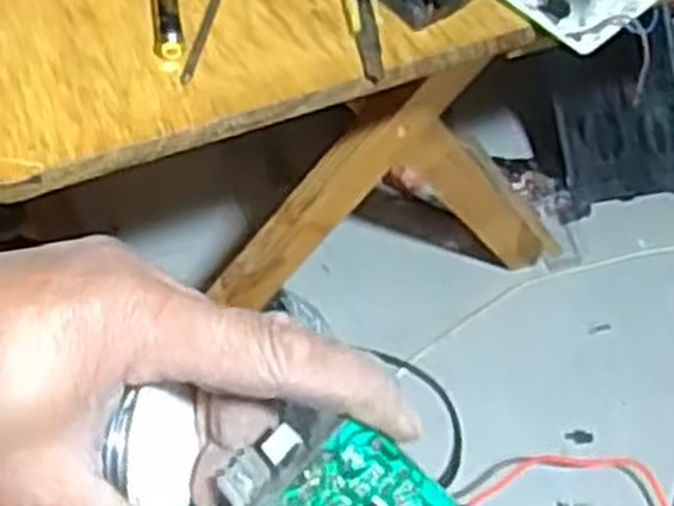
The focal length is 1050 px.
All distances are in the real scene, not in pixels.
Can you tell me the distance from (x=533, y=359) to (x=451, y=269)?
0.129 meters

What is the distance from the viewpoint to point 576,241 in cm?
119.4

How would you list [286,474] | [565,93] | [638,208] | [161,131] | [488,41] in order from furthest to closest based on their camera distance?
[638,208]
[565,93]
[488,41]
[161,131]
[286,474]

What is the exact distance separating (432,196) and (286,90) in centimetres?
64.5

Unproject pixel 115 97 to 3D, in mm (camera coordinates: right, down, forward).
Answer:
(-113, -79, 529)

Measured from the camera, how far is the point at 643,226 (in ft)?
3.980

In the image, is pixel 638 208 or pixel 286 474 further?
pixel 638 208

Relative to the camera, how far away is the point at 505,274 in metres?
1.166

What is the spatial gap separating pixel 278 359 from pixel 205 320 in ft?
0.071

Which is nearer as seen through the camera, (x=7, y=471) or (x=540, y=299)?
(x=7, y=471)

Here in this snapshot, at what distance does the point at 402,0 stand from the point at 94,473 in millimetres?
384

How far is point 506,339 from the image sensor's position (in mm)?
1126

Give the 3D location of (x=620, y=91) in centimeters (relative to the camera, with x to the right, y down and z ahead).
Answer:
(31.0, -17.7, 116.6)

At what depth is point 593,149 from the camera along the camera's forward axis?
1.154m

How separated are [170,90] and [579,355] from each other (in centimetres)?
71.1

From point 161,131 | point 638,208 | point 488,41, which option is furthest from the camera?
point 638,208

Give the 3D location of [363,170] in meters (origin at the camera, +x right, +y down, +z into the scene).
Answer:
(0.020, -0.063, 0.805)

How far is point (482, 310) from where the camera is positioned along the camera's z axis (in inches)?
44.37

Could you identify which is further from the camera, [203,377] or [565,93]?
[565,93]

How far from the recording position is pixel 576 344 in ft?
3.715

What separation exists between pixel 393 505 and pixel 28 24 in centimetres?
35.7

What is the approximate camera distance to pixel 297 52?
0.555 metres

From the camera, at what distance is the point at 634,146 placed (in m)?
1.246
